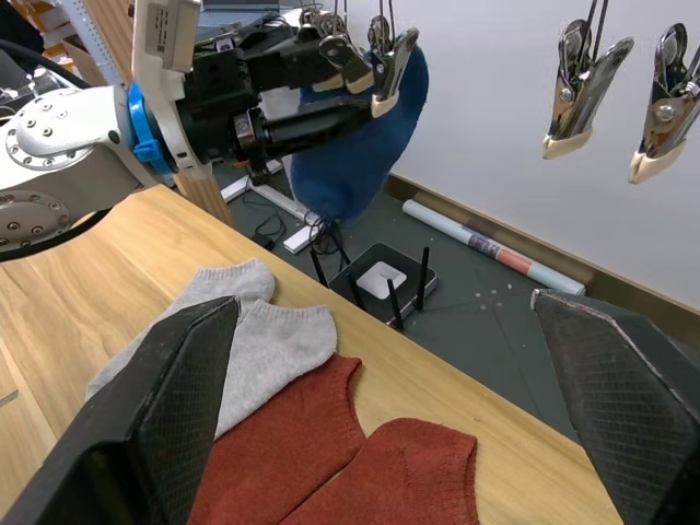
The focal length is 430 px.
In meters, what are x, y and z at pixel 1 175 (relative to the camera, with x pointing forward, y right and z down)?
(0.215, -0.177, -0.043)

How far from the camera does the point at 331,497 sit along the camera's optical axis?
0.902 ft

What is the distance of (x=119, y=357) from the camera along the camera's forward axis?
377 mm

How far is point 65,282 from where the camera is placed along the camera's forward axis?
0.47 metres

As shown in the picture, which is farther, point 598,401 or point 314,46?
point 314,46

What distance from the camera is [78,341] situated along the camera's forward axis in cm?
41.3

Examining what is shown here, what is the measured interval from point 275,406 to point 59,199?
0.20m

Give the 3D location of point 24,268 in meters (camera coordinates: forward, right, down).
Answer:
(0.501, -0.386, 0.010)

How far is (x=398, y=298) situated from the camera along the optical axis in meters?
1.14

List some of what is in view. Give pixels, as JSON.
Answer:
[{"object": "royal blue fabric sock", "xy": [361, 137]}]

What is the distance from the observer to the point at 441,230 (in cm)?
134.5

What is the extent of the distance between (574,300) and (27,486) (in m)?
0.10

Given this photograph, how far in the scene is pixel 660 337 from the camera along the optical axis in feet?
0.23

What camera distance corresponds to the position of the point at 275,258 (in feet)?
1.47

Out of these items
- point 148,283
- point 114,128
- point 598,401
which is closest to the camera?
point 598,401

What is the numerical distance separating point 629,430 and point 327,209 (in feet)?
0.93

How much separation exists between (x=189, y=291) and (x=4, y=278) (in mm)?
251

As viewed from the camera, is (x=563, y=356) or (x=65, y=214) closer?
(x=563, y=356)
